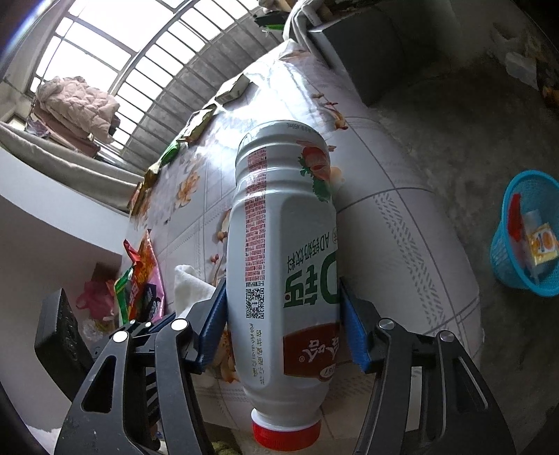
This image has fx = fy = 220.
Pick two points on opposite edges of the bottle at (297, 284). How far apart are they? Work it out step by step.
Physical size: about 5.3 cm
Endpoints: (226, 286), (337, 283)
Size in pixels = sqrt((337 - 226)^2 + (286 - 283)^2) = 111 px
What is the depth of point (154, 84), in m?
1.34
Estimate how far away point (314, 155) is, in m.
0.12
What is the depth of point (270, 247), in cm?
9.3
